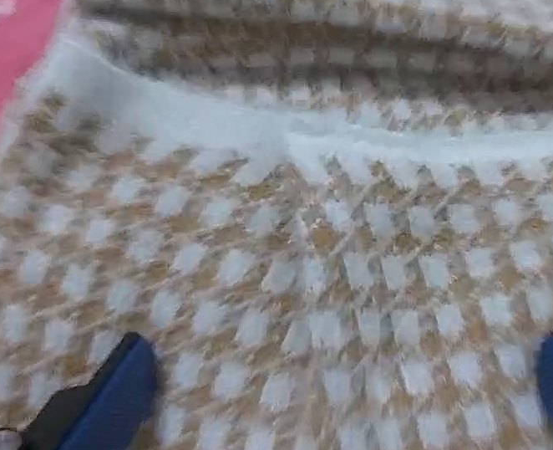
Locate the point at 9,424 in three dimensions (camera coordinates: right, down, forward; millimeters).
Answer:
(-65, 47, 104)

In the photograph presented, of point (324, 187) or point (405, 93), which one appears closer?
point (324, 187)

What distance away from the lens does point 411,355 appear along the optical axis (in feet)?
0.371

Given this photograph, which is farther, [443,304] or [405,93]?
[405,93]

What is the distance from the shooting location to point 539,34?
5.69 inches

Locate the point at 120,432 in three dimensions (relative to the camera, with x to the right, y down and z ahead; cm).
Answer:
(-3.2, 4.2, 9.6)

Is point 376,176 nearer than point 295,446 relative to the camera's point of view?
No

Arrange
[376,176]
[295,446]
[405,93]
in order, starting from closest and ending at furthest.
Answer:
[295,446] → [376,176] → [405,93]

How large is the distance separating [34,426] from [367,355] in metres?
0.073

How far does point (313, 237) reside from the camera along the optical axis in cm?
12.2

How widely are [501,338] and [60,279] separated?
10.6 cm

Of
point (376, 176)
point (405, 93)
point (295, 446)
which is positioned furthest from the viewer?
point (405, 93)

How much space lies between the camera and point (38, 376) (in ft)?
0.360

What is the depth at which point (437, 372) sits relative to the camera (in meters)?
0.111

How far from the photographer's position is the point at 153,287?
0.119m

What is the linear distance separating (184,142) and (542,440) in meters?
0.115

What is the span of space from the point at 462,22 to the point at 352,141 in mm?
60

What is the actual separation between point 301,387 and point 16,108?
107 mm

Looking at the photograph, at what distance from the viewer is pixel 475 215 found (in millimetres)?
124

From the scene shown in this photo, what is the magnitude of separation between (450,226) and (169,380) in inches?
3.05

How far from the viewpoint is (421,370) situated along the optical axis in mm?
112

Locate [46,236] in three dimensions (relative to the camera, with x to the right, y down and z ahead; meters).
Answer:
(-0.058, 0.003, 0.121)

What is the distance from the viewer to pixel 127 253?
12.2 cm
